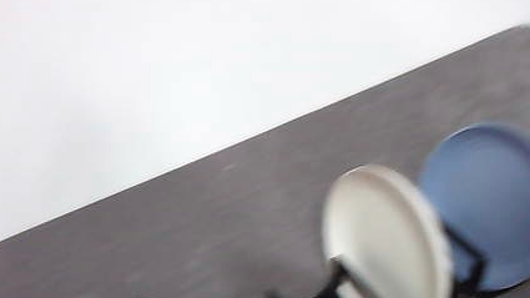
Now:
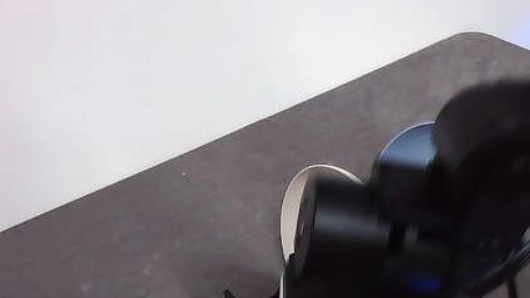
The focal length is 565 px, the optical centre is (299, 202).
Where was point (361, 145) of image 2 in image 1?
[410, 143]
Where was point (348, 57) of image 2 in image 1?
[400, 51]
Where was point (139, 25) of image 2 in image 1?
[191, 17]
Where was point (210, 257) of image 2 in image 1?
[255, 253]
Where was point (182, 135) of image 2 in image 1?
[230, 128]
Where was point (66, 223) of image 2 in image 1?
[115, 213]
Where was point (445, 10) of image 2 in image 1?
[505, 2]
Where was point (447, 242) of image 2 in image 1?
moved
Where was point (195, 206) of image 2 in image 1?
[241, 200]
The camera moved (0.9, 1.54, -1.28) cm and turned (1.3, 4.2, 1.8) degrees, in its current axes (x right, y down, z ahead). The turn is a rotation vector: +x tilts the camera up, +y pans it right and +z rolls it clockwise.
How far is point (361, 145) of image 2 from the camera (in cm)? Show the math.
Same point in image 1: (410, 143)
Lens distortion: small
Corrected for the turn = (410, 143) rotated by (-1.3, -4.2, -1.8) degrees = (366, 154)
Disparity in y = 154 − 145 = 9 px, too small to triangulate
Depth by eye ≈ 96.8 cm
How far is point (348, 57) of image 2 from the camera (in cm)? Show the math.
Same point in image 1: (400, 51)
Lens distortion: small
Corrected for the turn = (400, 51) rotated by (-1.3, -4.2, -1.8) degrees = (353, 64)
Disparity in y = 64 − 57 = 7 px, too small to triangulate
Depth by eye ≈ 110.7 cm
